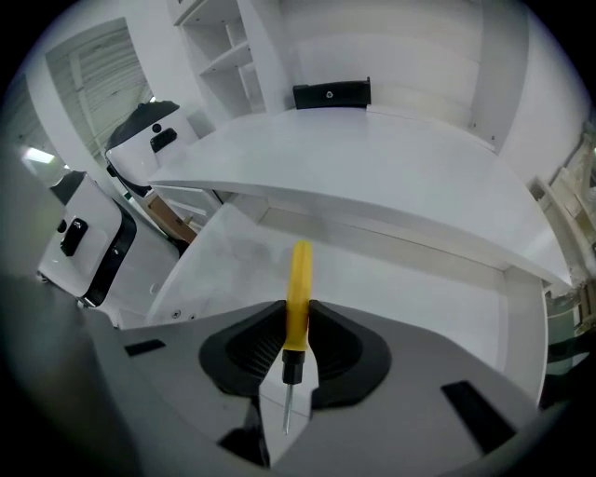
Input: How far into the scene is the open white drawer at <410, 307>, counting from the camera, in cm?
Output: 15.2 cm from the camera.
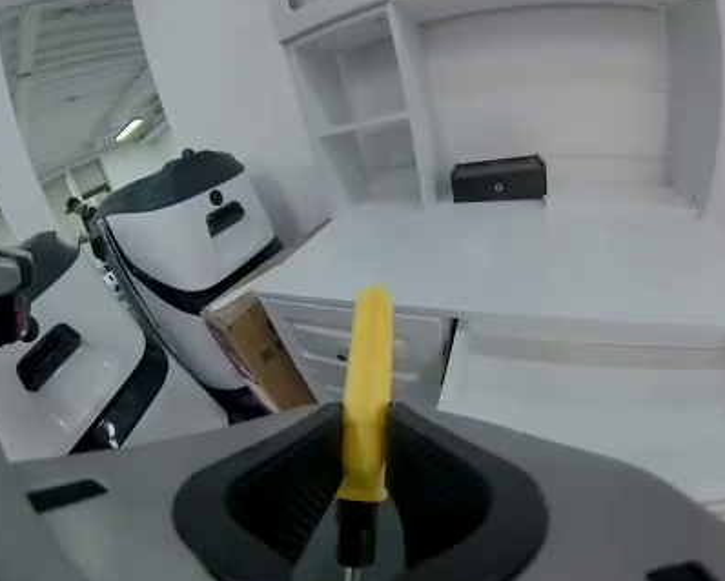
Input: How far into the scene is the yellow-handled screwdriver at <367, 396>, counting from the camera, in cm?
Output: 11.0 cm from the camera.
